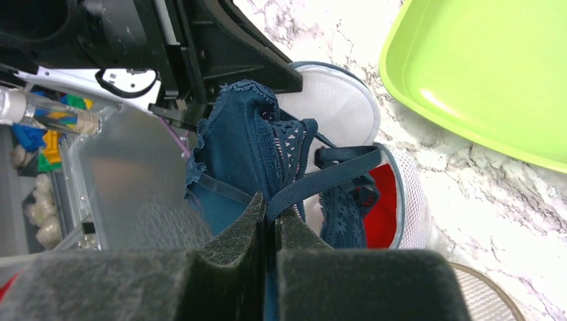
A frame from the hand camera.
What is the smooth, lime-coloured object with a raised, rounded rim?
It appears to be a green plastic tray or bin.
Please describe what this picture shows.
The picture shows a black robotic gripper at a dark blue fabric item with straps, near a white mesh container, a green plastic tray and a clear plastic bin, with a white and grey speckled surface beneath.
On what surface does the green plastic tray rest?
The green plastic tray rests on a white surface with grey speckles.
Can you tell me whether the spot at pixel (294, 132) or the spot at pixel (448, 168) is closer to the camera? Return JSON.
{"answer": "spot at pixel (294, 132)"}
